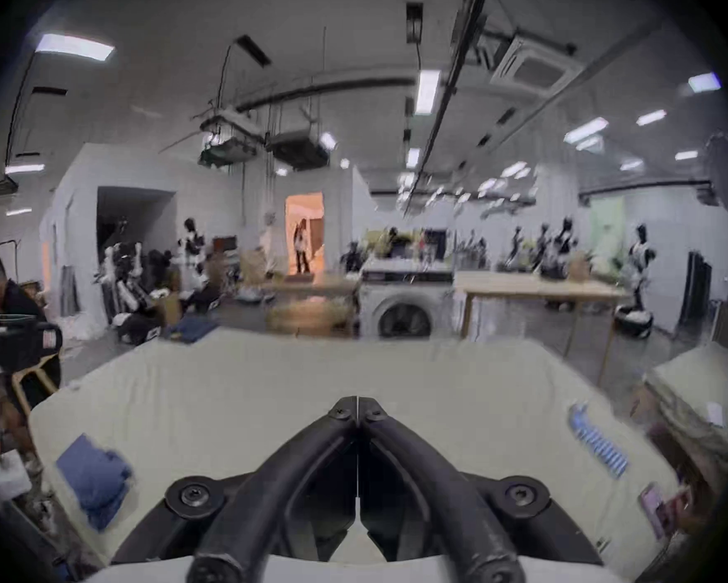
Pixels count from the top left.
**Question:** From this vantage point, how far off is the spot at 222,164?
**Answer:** 5030 mm

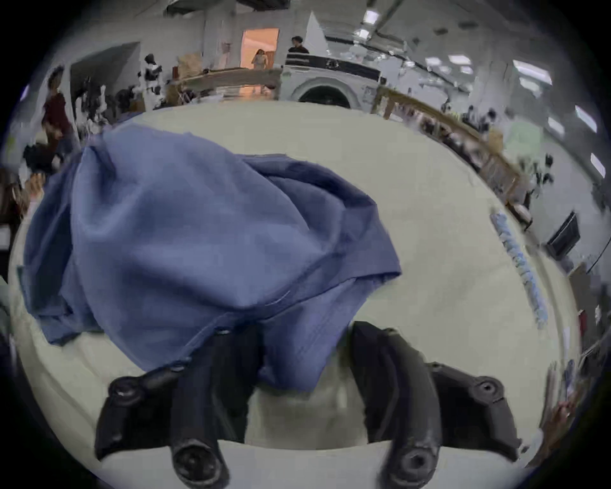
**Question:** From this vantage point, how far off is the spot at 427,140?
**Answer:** 503 mm

